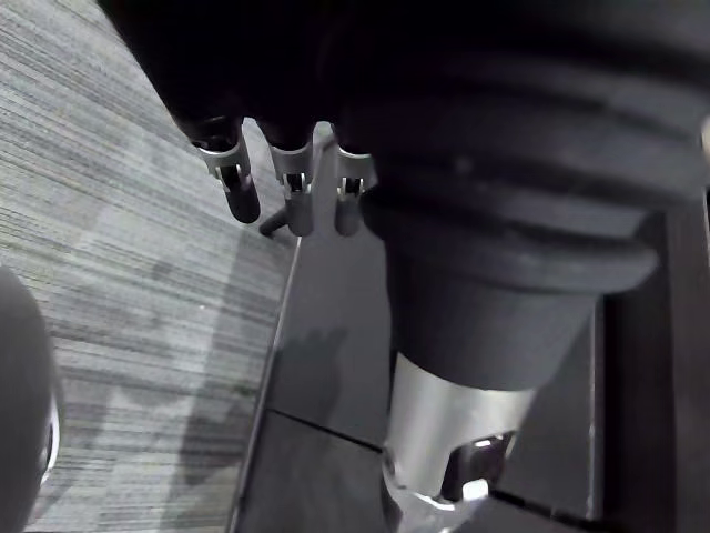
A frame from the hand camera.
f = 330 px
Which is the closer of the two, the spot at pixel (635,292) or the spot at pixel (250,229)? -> spot at pixel (635,292)
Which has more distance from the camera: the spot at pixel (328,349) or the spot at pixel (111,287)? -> spot at pixel (111,287)
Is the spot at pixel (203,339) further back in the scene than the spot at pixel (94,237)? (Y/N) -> Y
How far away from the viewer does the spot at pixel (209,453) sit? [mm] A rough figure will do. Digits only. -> 583
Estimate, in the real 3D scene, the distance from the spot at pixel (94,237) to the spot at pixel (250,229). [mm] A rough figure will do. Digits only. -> 245
